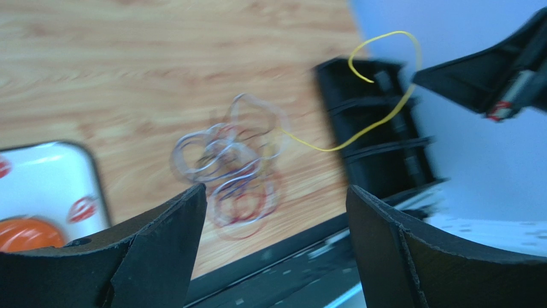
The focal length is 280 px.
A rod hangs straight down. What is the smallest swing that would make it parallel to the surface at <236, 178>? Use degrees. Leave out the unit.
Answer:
90
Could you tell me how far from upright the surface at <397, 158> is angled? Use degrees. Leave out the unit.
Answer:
9
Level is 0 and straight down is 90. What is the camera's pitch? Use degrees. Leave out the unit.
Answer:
58
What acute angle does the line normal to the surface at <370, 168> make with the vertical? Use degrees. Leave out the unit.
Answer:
2
